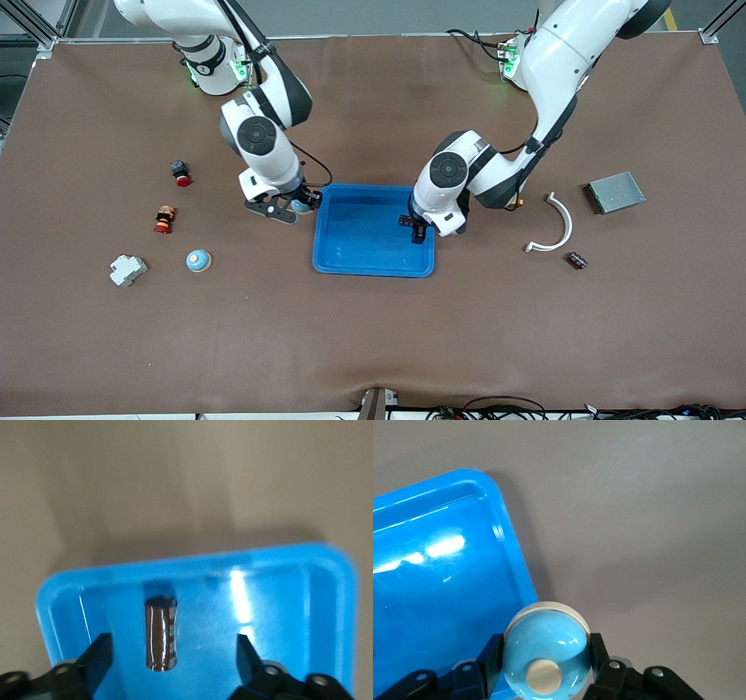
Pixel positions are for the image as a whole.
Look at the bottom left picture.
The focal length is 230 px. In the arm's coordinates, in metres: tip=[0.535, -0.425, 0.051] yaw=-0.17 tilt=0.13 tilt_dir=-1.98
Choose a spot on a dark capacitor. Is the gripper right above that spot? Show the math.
Dark capacitor: at (159, 633)
Going straight down, the gripper lands at: (178, 623)
Gap right in the image ≈ -0.014 m
Gap up in the image ≈ -0.002 m
Image right, in the arm's axes = (cos(yaw), sin(yaw)) = (cos(-0.17), sin(-0.17)) = (0.986, -0.169)
Image up, in the arm's axes = (-sin(yaw), cos(yaw)) = (0.169, 0.986)
Move = gap right × image right + gap up × image up = -0.014 × (0.986, -0.169) + (-0.002) × (0.169, 0.986) = (-0.014, 0.000) m
Goal = tip + move = (0.535, -0.425) + (-0.014, 0.000) = (0.521, -0.425) m
Length of the move = √((-0.014)² + 0.000²) = 0.014 m
Lined up (within 0.02 m)? 0.014 < 0.02, so yes
